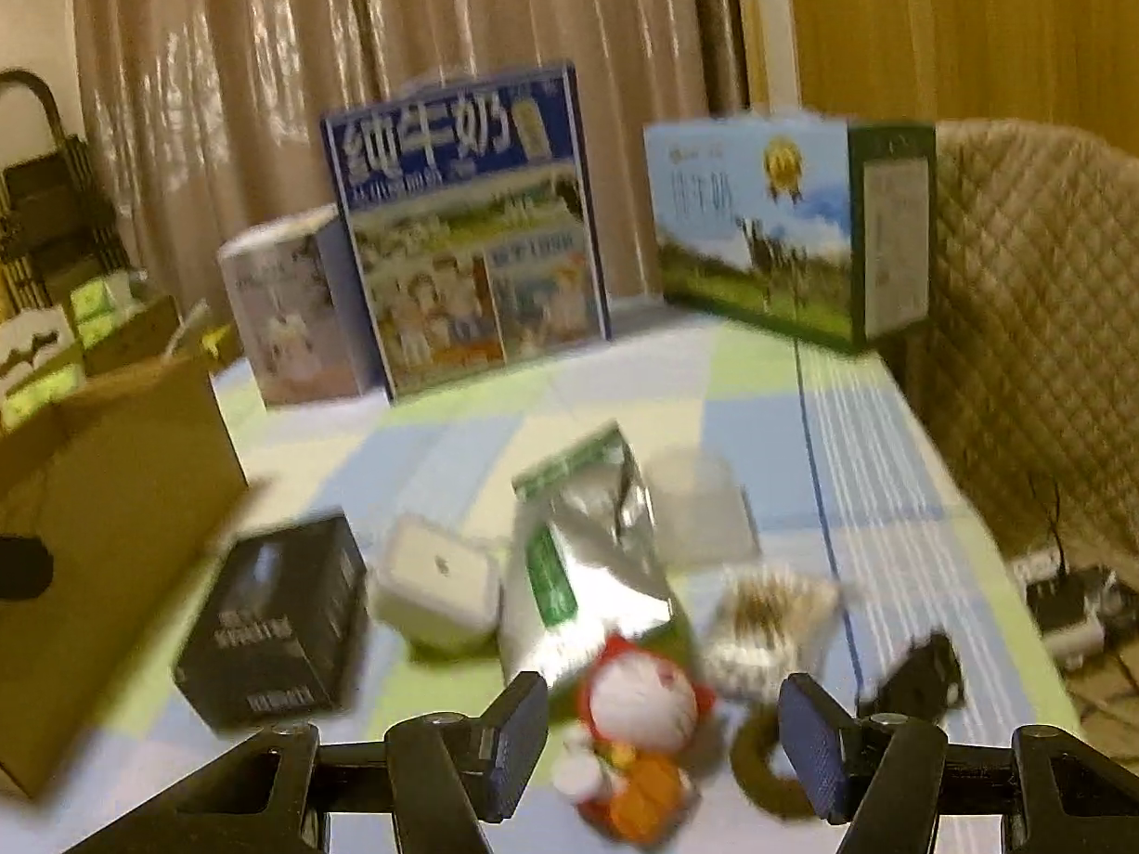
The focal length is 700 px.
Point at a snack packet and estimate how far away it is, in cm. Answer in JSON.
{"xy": [768, 614], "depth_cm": 30.2}
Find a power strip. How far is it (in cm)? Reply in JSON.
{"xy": [1074, 604], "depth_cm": 62.2}
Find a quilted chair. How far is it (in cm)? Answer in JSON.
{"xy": [1055, 298], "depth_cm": 67.5}
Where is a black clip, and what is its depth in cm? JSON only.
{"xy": [921, 674], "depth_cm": 25.7}
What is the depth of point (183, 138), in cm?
134.8
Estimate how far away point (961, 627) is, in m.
0.305
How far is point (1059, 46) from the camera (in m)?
0.557
